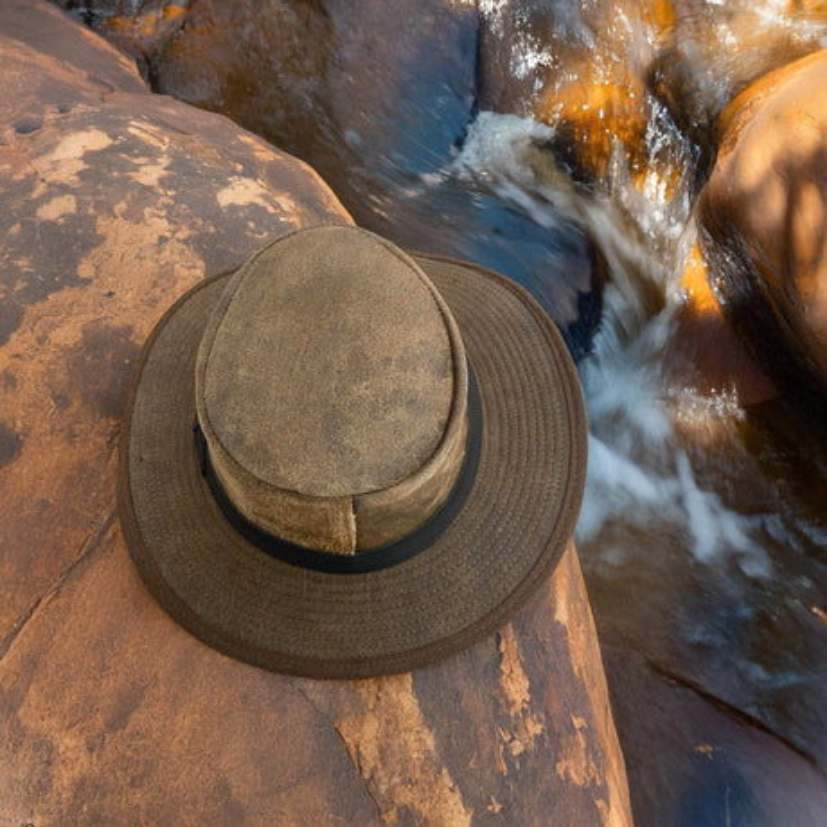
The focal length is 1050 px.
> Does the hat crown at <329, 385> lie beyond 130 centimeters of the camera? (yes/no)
no
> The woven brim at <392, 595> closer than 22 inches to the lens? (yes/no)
no
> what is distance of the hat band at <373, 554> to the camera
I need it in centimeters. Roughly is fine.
73 centimeters
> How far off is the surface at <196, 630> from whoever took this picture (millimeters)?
753 millimeters
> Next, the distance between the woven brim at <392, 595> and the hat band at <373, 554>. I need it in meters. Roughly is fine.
0.04 meters
